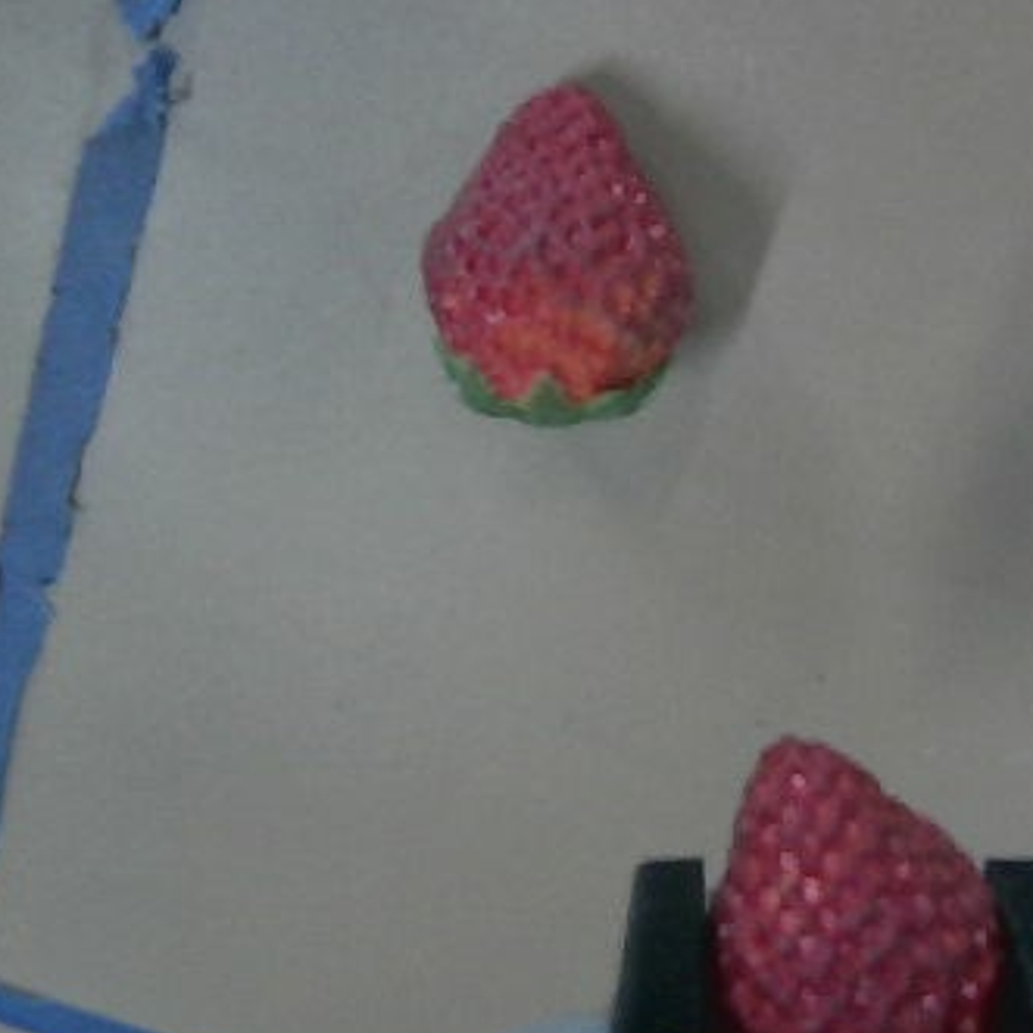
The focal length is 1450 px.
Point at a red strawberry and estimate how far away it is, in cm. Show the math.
Pixel: (850, 915)
Endpoints: (713, 950), (1000, 950)
Span in pixels = 1000 - 713 = 287 px
Actual span ≈ 2.6 cm
Depth = focal length × actual span / span in pixels = 1450 × 2.6 / 287 = 13.1 cm
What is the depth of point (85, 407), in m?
0.200
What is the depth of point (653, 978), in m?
0.132
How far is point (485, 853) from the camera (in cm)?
23.1
